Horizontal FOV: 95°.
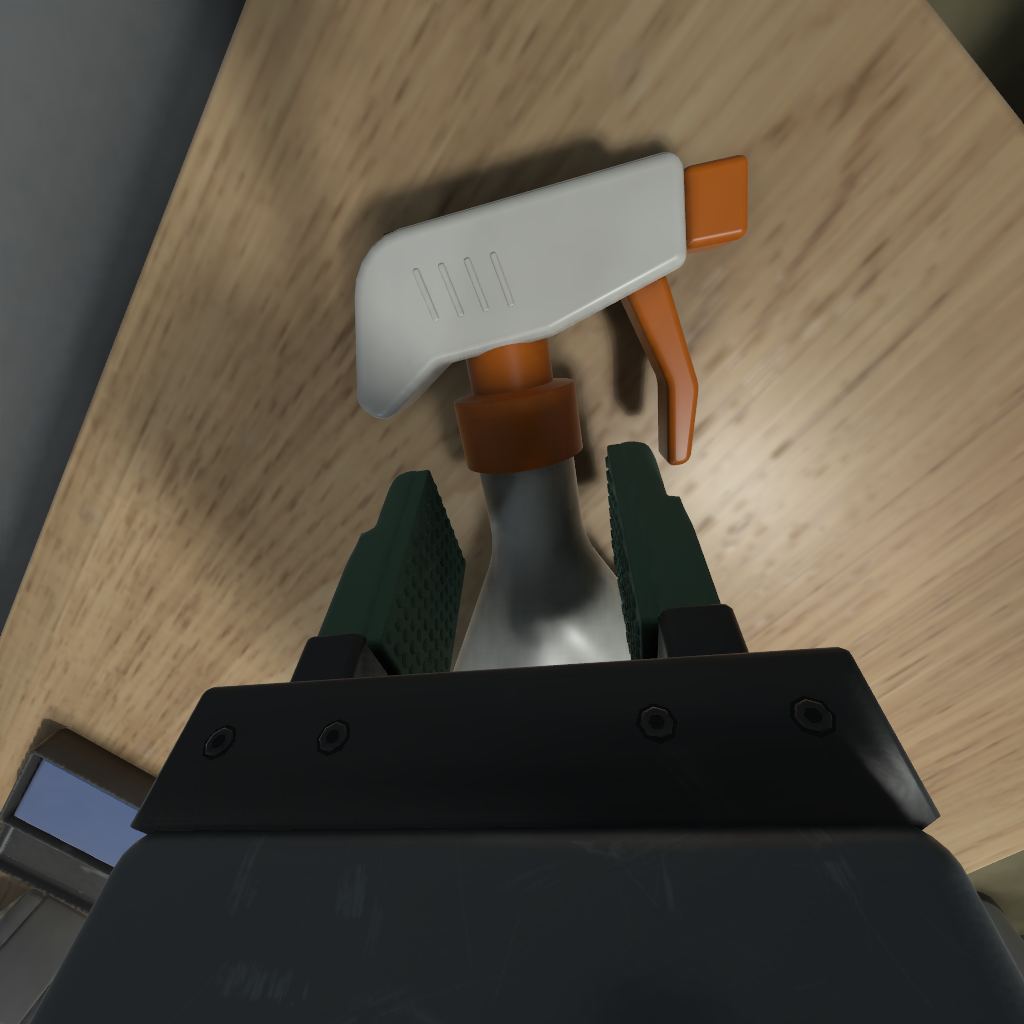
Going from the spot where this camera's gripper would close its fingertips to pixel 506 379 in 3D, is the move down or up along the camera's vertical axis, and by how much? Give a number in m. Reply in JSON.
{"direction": "up", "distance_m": 0.032}

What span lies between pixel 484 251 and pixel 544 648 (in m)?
0.10

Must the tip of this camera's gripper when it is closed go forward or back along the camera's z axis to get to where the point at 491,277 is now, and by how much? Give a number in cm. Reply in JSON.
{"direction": "back", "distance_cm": 2.5}

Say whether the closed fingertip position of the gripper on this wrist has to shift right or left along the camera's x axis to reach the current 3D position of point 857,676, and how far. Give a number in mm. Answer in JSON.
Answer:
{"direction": "right", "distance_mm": 38}

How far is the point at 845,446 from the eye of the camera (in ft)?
0.49

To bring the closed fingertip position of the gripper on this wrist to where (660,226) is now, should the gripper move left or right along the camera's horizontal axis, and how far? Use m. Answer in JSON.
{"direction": "right", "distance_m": 0.027}

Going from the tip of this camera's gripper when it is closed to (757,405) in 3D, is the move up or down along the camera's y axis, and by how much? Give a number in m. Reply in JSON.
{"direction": "up", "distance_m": 0.033}

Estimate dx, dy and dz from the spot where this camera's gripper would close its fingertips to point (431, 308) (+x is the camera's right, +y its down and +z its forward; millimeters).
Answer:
(-23, -47, -22)

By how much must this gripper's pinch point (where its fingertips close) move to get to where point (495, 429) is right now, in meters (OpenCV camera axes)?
(-0.009, -0.020, -0.016)

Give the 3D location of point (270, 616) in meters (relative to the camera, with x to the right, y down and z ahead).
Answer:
(-0.102, 0.044, 0.199)

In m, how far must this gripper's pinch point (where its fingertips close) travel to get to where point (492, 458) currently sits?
0.02

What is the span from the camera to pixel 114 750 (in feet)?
0.80

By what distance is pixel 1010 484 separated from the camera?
149mm

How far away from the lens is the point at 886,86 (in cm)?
11.6

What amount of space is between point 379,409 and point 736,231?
0.301ft

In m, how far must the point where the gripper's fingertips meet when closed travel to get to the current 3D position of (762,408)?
0.08

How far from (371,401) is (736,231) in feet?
0.30

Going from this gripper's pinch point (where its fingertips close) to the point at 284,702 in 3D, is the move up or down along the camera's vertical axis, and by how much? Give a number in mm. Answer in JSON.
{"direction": "down", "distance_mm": 29}

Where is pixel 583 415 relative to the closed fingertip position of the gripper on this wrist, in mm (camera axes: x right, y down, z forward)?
(19, -31, 22)

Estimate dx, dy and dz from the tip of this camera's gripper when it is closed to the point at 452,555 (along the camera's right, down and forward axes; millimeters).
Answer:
(-21, 13, 2)
